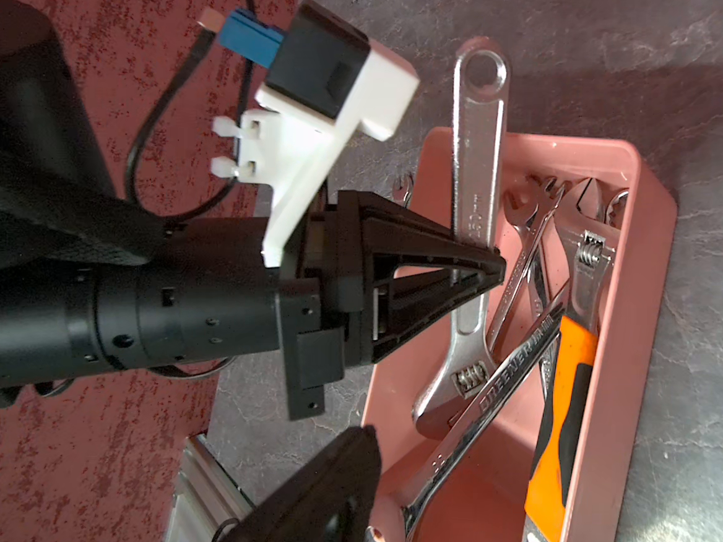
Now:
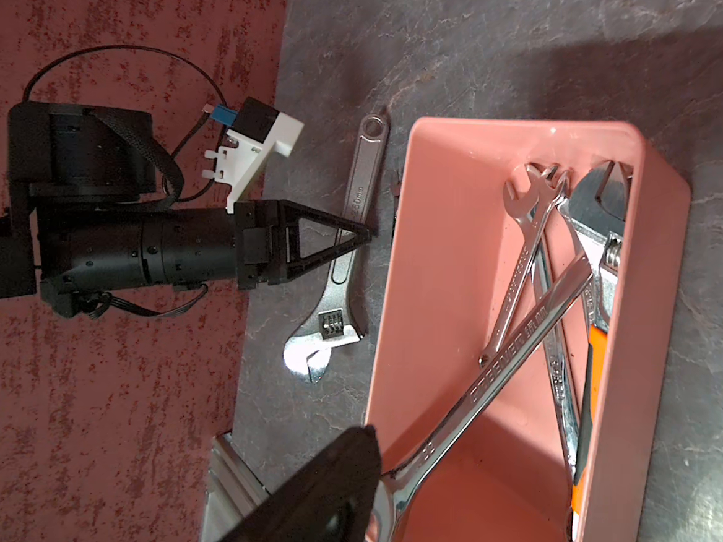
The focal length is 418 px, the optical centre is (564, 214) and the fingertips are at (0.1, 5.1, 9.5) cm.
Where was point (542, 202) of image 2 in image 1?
[540, 212]
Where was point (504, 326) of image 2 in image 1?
[498, 326]
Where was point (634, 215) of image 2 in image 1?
[628, 228]
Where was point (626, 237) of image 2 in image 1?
[619, 247]
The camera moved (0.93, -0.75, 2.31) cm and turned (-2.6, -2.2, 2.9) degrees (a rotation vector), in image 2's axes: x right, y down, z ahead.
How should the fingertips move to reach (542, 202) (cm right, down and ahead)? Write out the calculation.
Same point in image 1: (540, 212)
Lens distortion: small
Without the rotation = (540, 212) rotated by (2.6, 2.2, -2.9) degrees = (556, 194)
Shift in x = 556 - 542 = 14 px
Pixels from centre = 556 - 564 = -8 px
Depth = (focal length * move right - pixels from centre * move ahead) / shift = (418 * 0.93 - (-8) * 2.31) / 14 = (388.74 - (-18.48)) / 14 = 407.22 / 14 = 29.1 cm
Right of the camera = (x - centre x) * depth / focal length = (542 - 564) * 29.1 / 418 = -1.5 cm
Down from the camera = (y - centre y) * depth / focal length = (202 - 214) * 29.1 / 418 = -0.8 cm
Offset = (right, down, depth) - fingertips = (-1.5, -0.8, 29.1) - (0.1, 5.1, 9.5) = (-1.6, -5.9, 19.6) cm
If I closed now, would that point be between the fingertips? no
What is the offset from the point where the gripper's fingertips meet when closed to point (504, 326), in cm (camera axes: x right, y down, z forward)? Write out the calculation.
Same point in image 1: (498, 326)
Lens distortion: small
Without the rotation = (498, 326) rotated by (2.6, 2.2, -2.9) degrees = (520, 308)
Shift in y = 308 - 326 = -18 px
Pixels from centre = 308 - 214 = 94 px
Depth = (focal length * move down - pixels from centre * move ahead) / shift = (418 * (-0.75) - 94 * 2.31) / (-18) = (-313.5 - 217.14) / (-18) = -530.64 / (-18) = 29.5 cm
Right of the camera: about -4.3 cm
Down from the camera: about 7.4 cm
Offset = (right, down, depth) - fingertips = (-4.3, 7.4, 29.5) - (0.1, 5.1, 9.5) = (-4.4, 2.3, 20.0) cm
If I closed now, would that point be between the fingertips? no
